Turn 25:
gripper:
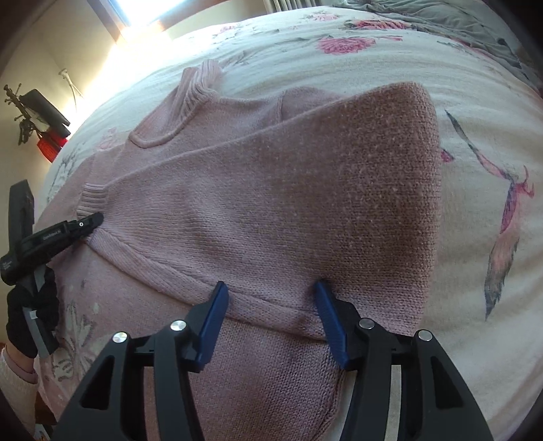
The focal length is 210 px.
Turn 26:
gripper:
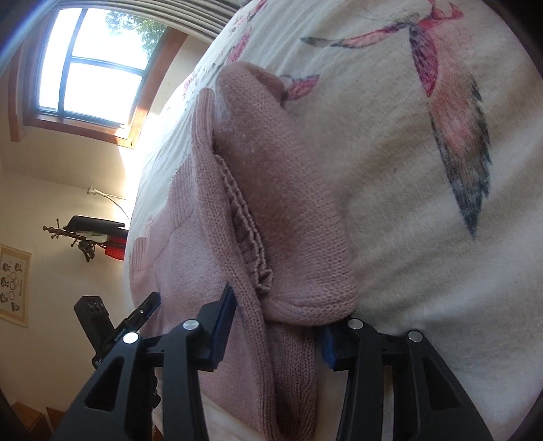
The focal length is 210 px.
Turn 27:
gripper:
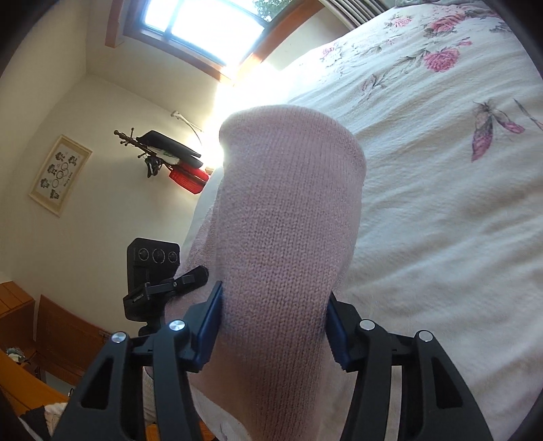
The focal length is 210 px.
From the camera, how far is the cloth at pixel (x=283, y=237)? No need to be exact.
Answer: 10 cm
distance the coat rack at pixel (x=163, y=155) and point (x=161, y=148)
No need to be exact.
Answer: 9 cm
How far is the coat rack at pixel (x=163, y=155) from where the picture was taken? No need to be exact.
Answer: 188 cm
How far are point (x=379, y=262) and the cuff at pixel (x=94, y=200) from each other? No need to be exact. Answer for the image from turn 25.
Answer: 33 cm
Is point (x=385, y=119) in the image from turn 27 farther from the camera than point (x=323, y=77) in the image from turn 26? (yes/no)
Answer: yes
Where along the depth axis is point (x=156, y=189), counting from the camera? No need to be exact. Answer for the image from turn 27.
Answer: 209 cm
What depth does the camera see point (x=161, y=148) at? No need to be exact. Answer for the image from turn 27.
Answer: 184 cm
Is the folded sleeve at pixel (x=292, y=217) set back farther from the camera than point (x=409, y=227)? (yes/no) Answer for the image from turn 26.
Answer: yes
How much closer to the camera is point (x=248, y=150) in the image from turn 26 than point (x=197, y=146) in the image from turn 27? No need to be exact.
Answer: 229 cm
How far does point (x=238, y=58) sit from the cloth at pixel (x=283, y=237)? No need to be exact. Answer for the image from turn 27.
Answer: 227 cm
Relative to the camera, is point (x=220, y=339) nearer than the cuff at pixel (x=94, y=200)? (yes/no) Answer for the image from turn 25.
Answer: yes
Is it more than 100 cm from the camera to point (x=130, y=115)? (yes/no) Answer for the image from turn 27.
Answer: yes
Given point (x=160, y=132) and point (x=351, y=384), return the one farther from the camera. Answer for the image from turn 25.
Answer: point (x=160, y=132)
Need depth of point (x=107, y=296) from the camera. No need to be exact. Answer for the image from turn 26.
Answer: 170 cm
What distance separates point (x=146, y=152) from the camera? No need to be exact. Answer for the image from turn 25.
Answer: 22 cm
